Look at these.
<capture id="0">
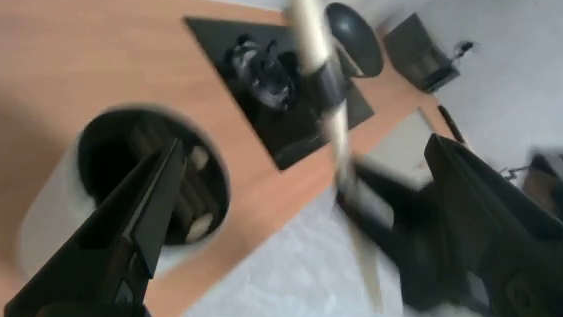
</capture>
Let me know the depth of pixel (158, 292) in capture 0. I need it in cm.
The z-distance from the camera to pixel (158, 292) in capture 0 is 39.0 cm.
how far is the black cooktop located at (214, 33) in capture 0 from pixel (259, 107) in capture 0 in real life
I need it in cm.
Going straight from pixel (259, 107) in capture 0 to the black cooktop located at (214, 33) in capture 0 covers 19.3 cm.
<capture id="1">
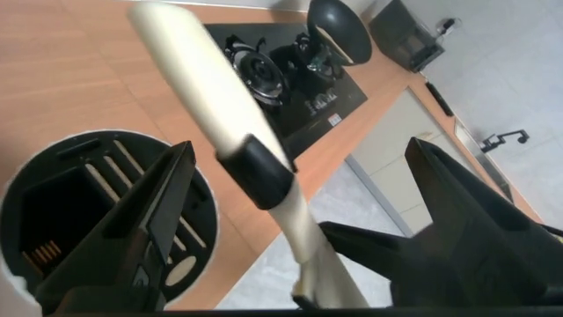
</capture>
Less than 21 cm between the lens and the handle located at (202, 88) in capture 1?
Yes
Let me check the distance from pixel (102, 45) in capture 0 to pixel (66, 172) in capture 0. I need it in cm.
Measured point to point, pixel (102, 45) in capture 0 and pixel (66, 172) in capture 0 are 36.4 cm apart.
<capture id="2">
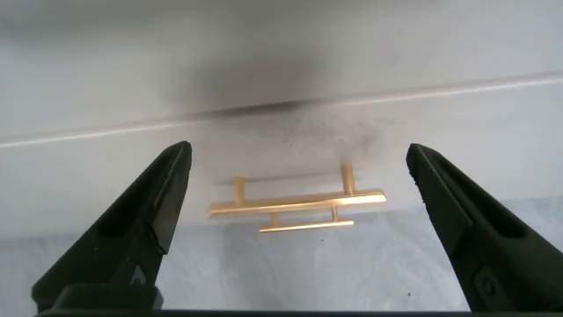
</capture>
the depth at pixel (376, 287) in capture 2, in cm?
The distance between the camera and pixel (376, 287) in capture 2 comes out to 62.6 cm.
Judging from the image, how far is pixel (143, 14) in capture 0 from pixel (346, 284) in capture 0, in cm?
A string stretched from pixel (143, 14) in capture 0 to pixel (346, 284) in capture 0 would measure 179.5 cm.
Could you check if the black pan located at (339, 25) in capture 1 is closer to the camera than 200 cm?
Yes
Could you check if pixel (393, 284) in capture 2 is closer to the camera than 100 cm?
Yes
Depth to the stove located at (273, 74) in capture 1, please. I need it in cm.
Measured from the camera, the stove located at (273, 74) in capture 1 is 68.1 cm away.
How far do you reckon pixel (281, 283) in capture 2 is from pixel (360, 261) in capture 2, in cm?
Straight-line distance, pixel (281, 283) in capture 2 to pixel (360, 261) in capture 2: 18.4 cm.
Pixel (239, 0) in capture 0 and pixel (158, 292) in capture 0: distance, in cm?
The 3D distance between pixel (239, 0) in capture 0 and pixel (158, 292) in capture 0 comes to 74.1 cm.
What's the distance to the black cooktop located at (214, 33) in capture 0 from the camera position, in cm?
The camera depth at the black cooktop located at (214, 33) in capture 0 is 72.0 cm.
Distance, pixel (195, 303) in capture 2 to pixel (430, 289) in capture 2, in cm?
Measured in 3D, the distance from pixel (195, 303) in capture 2 to pixel (430, 289) in capture 2 is 51.0 cm.
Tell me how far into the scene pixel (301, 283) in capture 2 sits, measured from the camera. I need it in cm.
Pixel (301, 283) in capture 2 lies at roughly 64.4 cm from the camera.
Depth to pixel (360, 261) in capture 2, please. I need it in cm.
The depth of pixel (360, 261) in capture 2 is 64.2 cm.
